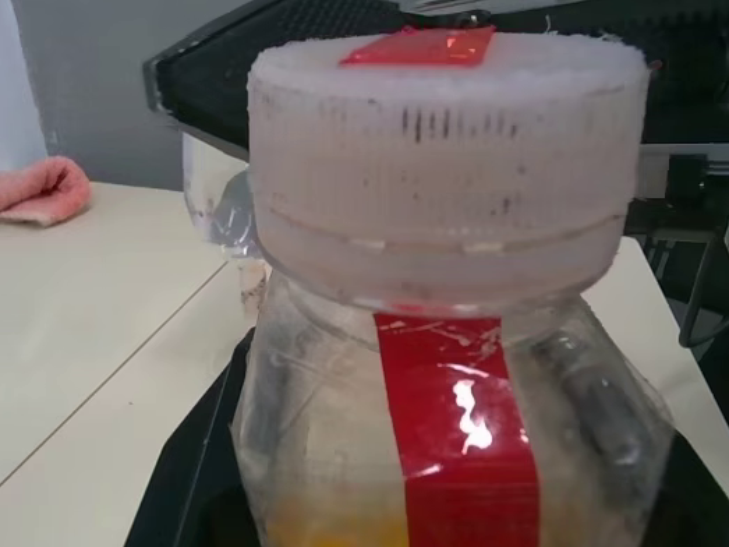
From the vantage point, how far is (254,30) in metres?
0.089

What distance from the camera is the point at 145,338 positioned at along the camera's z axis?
39.3 cm

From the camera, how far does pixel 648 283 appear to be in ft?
1.519

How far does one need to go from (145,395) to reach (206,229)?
0.116m

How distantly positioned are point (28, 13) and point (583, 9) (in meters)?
0.815

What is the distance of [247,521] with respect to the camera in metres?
0.061

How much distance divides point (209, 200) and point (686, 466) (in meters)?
0.271

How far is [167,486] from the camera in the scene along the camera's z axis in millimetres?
61

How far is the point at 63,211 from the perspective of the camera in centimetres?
58.2

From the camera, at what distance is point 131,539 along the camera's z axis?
0.056 m

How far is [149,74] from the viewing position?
81 mm

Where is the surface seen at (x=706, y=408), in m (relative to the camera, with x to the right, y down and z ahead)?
(0.207, 0.082, 0.330)

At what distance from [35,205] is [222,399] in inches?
24.20

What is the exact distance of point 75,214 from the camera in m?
0.605

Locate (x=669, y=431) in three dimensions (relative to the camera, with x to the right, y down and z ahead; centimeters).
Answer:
(3.8, 2.0, 6.8)

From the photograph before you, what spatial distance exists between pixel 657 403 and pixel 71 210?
25.19 inches

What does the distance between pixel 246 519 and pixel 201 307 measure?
0.386m

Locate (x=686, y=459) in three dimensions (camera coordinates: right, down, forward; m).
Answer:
(0.040, 0.023, 0.067)
